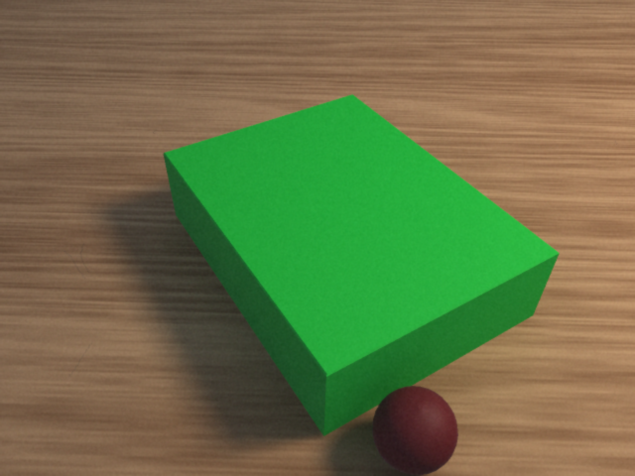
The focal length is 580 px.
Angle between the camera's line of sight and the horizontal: 43 deg
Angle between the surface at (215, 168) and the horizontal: 0 deg
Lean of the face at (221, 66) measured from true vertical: 90 deg
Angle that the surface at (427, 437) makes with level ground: 38 deg
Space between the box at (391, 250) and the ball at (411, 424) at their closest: 0.8 cm
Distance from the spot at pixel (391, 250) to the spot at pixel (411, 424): 9.4 cm
